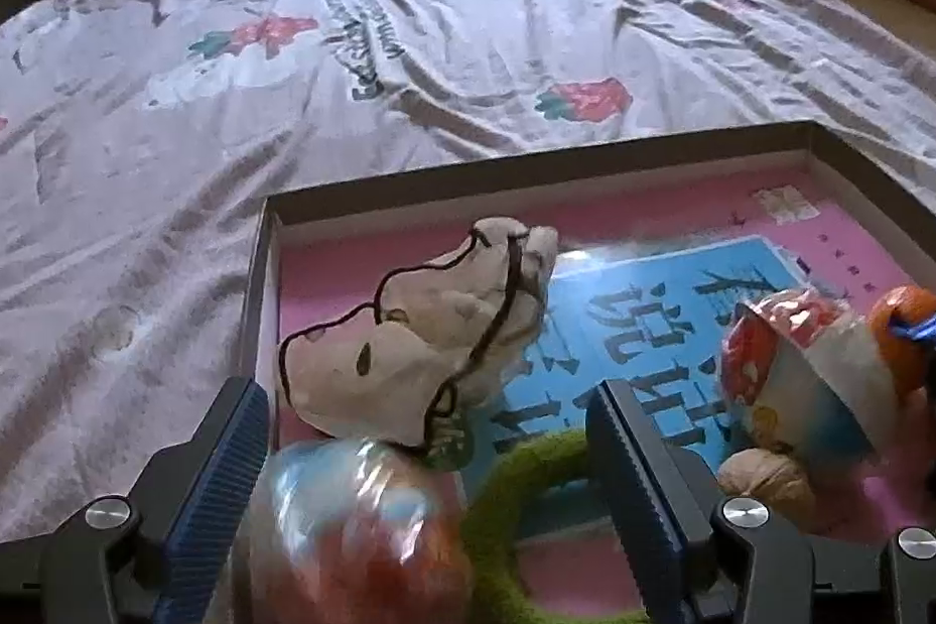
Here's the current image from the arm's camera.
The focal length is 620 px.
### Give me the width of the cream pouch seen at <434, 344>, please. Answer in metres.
0.045 metres

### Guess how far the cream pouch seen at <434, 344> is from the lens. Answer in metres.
0.160 metres

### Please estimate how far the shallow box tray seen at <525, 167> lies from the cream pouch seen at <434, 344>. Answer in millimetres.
152 millimetres

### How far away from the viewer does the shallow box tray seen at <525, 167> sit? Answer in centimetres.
29.4 centimetres

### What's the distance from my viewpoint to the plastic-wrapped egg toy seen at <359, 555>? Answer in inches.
4.7 inches

